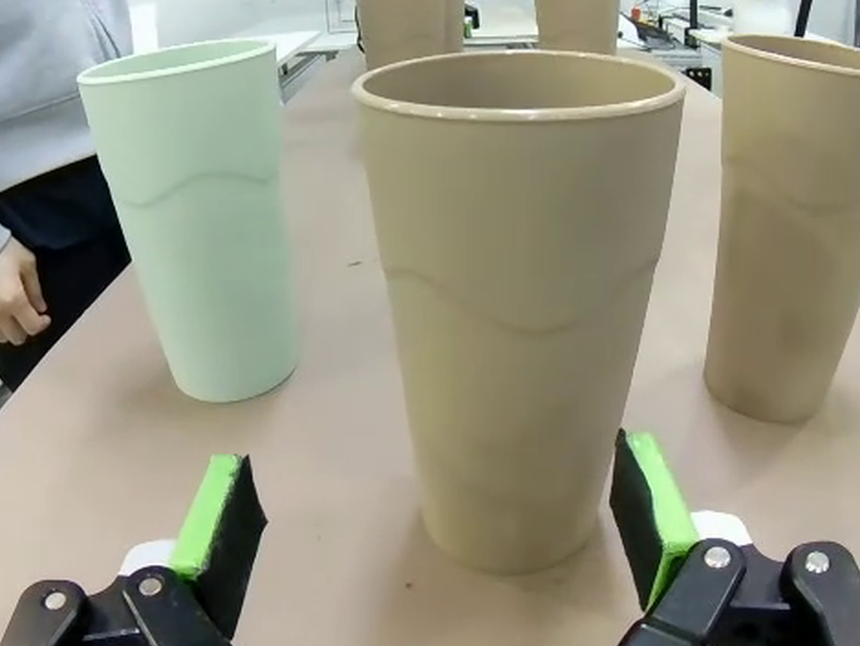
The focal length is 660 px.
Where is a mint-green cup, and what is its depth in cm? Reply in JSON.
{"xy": [183, 119], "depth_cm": 24.8}
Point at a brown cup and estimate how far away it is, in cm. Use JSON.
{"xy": [522, 244], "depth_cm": 14.5}
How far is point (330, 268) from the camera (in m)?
0.437
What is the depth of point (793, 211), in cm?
21.3
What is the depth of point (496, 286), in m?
0.152
